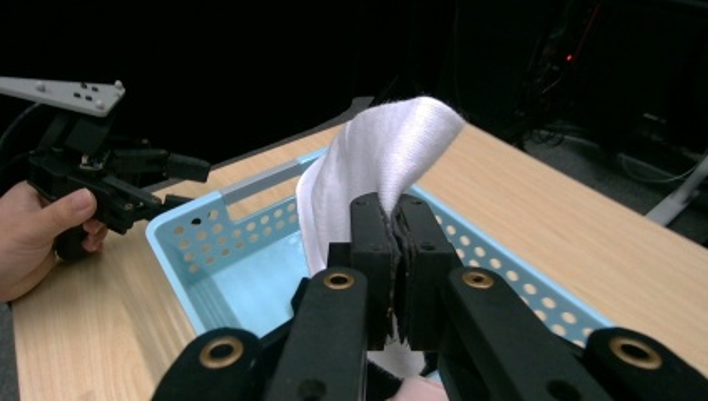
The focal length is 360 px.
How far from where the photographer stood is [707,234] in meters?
1.293

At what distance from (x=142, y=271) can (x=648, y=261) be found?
20.41 inches

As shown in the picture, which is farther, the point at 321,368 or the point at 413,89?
the point at 413,89

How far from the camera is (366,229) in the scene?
8.7cm

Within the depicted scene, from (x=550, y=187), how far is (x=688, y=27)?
1197 millimetres

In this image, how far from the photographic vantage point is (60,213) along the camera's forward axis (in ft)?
0.873

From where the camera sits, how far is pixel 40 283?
33.5cm

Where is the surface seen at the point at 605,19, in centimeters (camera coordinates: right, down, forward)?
(104.0, -74.7, 148.7)

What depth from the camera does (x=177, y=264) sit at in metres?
0.299

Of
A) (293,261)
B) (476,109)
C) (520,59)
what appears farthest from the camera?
(476,109)

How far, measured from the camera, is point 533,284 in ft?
0.860

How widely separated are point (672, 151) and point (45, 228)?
2176mm

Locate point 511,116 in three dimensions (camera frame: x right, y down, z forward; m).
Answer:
(0.675, -0.358, 1.542)

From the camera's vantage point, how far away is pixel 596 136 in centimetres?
156.5

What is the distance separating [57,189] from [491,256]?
13.16 inches

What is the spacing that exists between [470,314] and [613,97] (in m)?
1.777

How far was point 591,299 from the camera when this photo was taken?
34.3cm

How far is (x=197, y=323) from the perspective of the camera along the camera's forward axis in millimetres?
222

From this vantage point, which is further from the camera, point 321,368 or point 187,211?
point 187,211

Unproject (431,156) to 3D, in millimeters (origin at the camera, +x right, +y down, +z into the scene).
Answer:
(24, -14, 112)

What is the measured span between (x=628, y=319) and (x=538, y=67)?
1.629 metres

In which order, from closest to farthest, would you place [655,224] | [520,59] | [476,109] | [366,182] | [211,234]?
[366,182]
[211,234]
[655,224]
[520,59]
[476,109]

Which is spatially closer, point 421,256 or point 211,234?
point 421,256
